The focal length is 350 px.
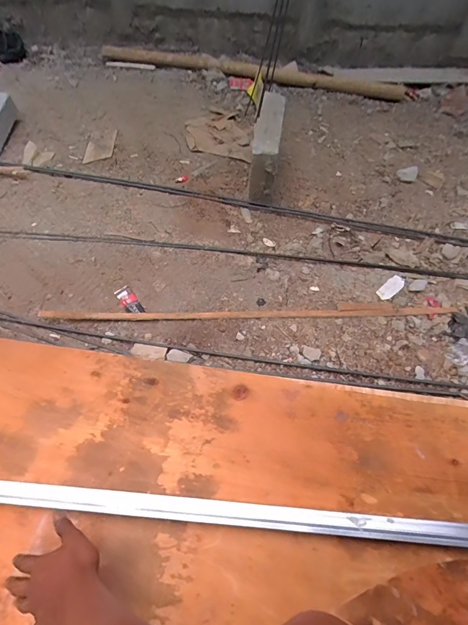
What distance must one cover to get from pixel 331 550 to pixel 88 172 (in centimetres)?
129.0

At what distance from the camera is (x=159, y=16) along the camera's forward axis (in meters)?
1.74

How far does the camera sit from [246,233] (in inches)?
42.10

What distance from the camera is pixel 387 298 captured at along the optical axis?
0.94 m

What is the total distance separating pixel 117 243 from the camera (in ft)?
3.42

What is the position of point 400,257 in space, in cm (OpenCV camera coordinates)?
(47.8, -15.6, 100.2)

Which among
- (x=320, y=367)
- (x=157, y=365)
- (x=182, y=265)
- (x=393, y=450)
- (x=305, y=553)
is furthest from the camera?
(x=182, y=265)

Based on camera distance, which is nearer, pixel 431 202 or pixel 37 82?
pixel 431 202

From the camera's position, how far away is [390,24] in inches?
53.31

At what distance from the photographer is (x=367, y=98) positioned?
4.736 feet

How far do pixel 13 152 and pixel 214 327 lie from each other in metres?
1.11

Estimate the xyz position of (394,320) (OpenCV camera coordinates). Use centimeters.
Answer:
(42.0, 2.0, 91.0)

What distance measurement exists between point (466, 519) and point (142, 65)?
2134 millimetres

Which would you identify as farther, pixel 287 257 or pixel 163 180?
pixel 163 180

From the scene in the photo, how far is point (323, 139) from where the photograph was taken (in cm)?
134.9

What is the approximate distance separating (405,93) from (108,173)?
1.21 m

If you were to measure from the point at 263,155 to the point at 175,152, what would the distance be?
0.48 m

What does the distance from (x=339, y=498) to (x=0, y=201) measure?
130.0cm

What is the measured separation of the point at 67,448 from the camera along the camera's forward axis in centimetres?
61.8

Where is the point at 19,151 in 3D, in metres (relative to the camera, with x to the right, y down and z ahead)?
(-0.818, -0.613, 1.326)

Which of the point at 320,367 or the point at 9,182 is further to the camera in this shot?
the point at 9,182

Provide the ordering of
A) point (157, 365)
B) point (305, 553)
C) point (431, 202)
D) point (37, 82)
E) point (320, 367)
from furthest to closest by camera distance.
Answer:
point (37, 82), point (431, 202), point (320, 367), point (157, 365), point (305, 553)

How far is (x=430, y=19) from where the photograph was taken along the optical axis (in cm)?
121.2
